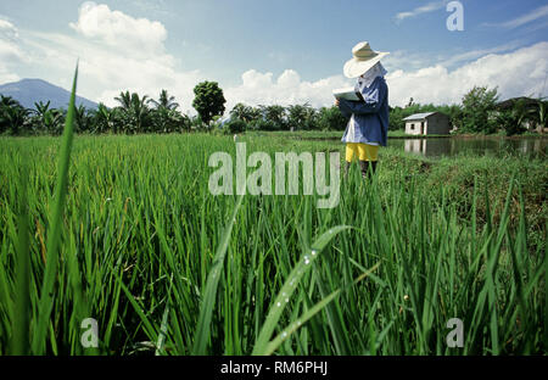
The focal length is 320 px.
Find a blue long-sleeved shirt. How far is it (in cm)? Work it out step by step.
Pixel: (368, 115)
Edges: (362, 141), (376, 77)
Apparent span = √((376 − 362)² + (141 − 77)²) = 66 px
Physical span ≈ 63.4 cm
Distance = focal length × physical span / apparent span = 320 × 63.4 / 66 = 307.4 cm
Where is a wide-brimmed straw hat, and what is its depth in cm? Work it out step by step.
Pixel: (362, 60)
Edges: (345, 73), (385, 51)
Apparent span = √((385 − 345)² + (73 − 51)²) = 46 px
Physical span ≈ 45.1 cm
Distance = focal length × physical span / apparent span = 320 × 45.1 / 46 = 313.7 cm
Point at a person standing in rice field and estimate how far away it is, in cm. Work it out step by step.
Pixel: (365, 109)
Edges: (364, 177), (367, 43)
Apparent span = √((367 − 364)² + (177 − 43)²) = 134 px
Physical span ≈ 128.1 cm
Distance = focal length × physical span / apparent span = 320 × 128.1 / 134 = 305.9 cm
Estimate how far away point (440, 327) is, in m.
0.992
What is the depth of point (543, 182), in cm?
392.8
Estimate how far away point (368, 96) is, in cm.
292.5
